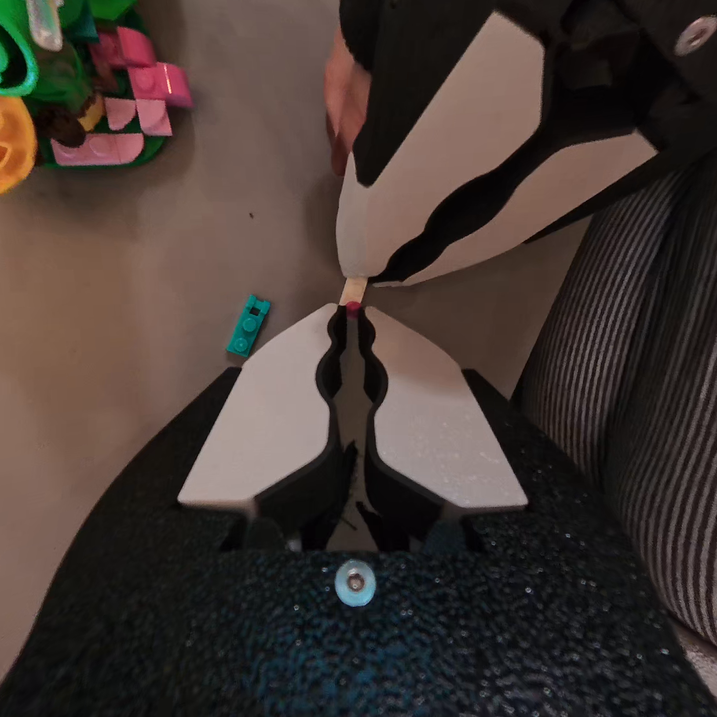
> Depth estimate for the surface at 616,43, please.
77 mm or so.
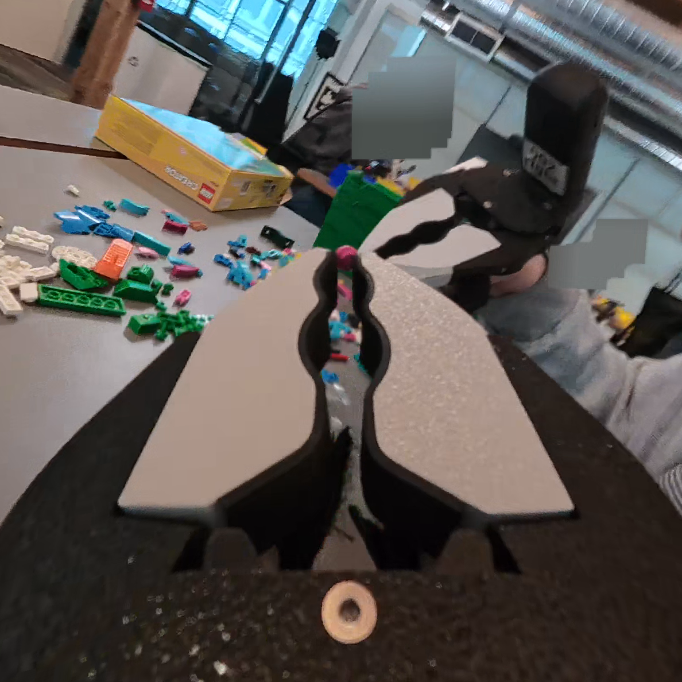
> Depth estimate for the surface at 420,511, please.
72 mm or so.
